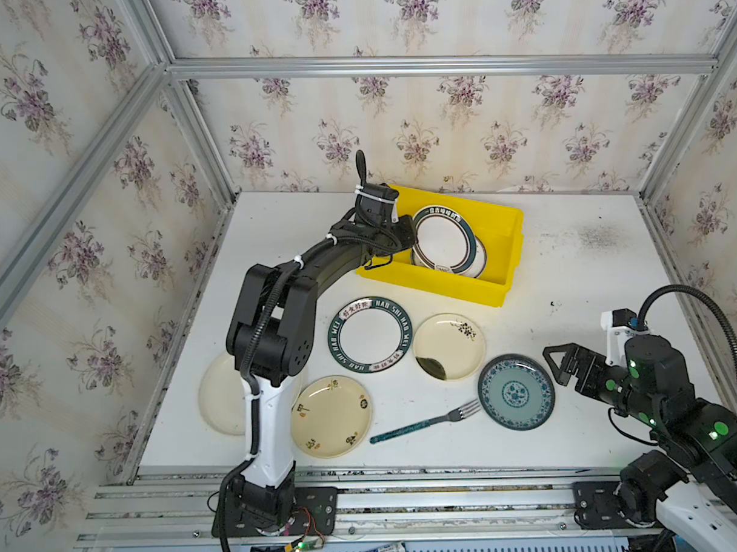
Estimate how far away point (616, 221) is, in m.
1.198
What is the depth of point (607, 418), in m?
0.661
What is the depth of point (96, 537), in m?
0.716
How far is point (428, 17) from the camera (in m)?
0.956
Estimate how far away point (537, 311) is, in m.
1.020
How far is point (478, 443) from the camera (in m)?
0.824
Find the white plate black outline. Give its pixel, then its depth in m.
(477, 268), 1.037 m
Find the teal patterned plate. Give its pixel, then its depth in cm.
(515, 391), 87.7 cm
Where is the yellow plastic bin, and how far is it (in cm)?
(502, 227), 111.6 cm
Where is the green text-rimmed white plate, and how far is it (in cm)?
(368, 335), 96.1 cm
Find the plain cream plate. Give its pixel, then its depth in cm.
(223, 384), 88.2 cm
